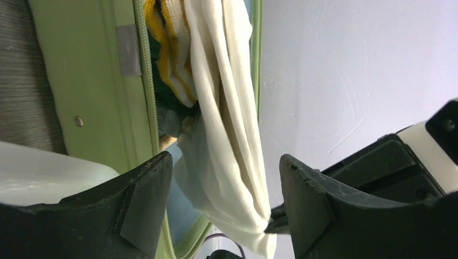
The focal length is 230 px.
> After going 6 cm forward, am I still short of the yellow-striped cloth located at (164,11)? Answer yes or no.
yes
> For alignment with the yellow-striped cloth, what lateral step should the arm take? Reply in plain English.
About 4.0 cm to the left, I think.
